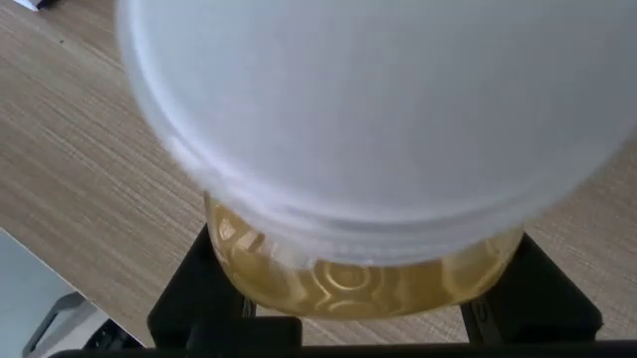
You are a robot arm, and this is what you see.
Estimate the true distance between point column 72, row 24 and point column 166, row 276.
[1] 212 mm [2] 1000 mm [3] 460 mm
[1]

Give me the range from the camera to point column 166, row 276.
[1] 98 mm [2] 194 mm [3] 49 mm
[2]

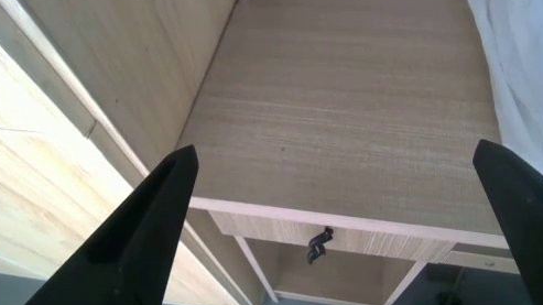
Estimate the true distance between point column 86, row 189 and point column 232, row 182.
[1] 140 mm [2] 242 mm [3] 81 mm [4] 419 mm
[1]

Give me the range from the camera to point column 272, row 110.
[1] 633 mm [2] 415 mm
[2]

